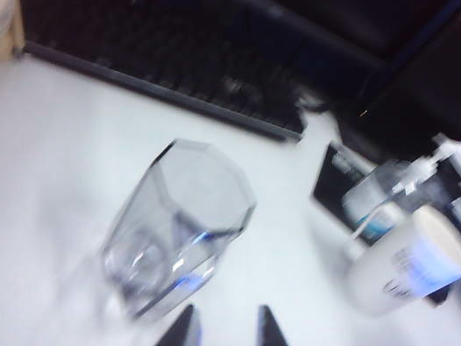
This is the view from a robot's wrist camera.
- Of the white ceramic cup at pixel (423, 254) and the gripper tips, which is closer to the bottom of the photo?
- the gripper tips
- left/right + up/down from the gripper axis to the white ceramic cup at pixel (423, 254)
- right: 17.0cm / down: 21.5cm
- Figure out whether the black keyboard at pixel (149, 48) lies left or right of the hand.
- left
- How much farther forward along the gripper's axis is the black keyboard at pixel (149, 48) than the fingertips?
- 41.2cm
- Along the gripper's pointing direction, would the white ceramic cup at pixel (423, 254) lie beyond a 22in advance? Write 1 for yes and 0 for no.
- 0
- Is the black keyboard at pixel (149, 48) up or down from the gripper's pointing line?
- down
